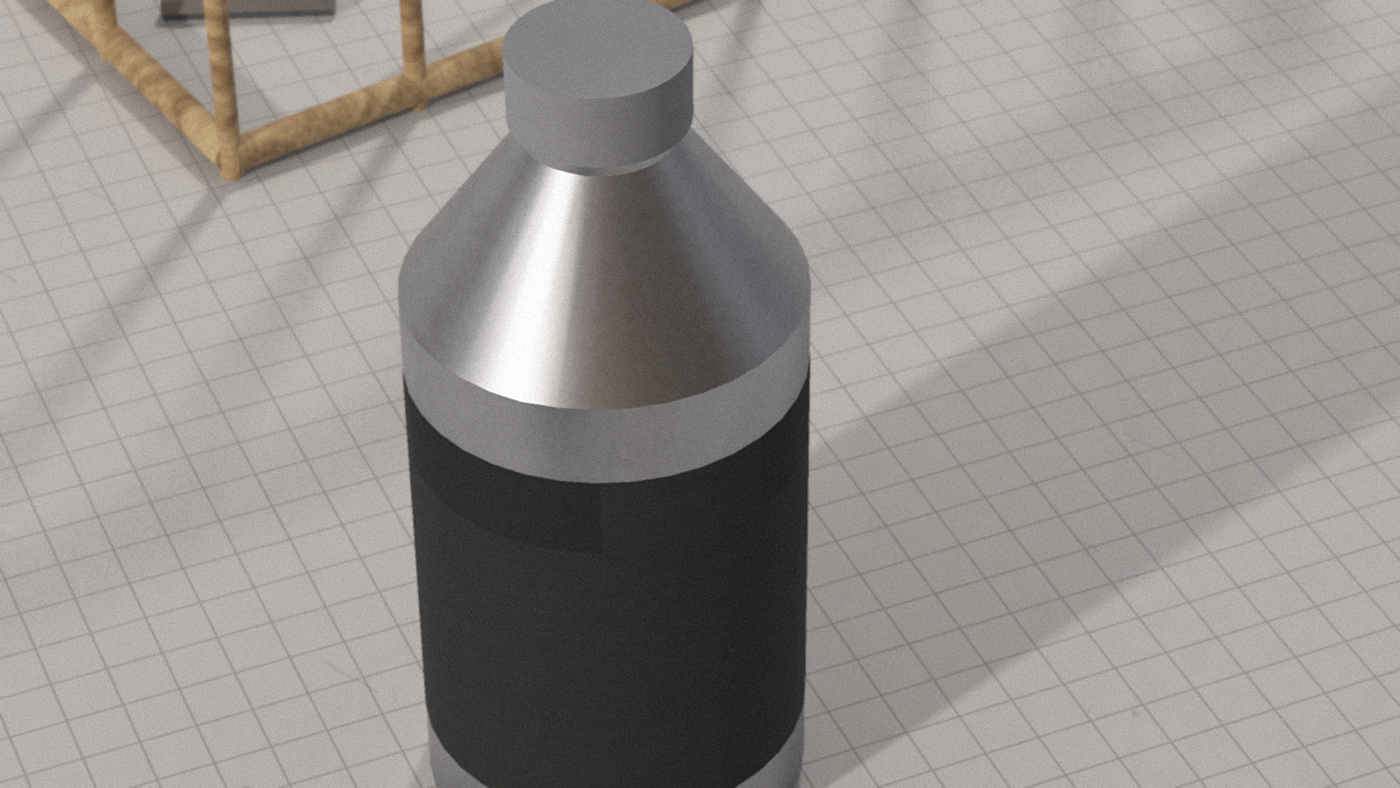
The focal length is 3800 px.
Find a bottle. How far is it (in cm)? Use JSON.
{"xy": [608, 434], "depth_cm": 60.3}
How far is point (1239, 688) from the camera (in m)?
0.702
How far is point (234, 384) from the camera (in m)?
0.775
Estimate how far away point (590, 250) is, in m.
0.598
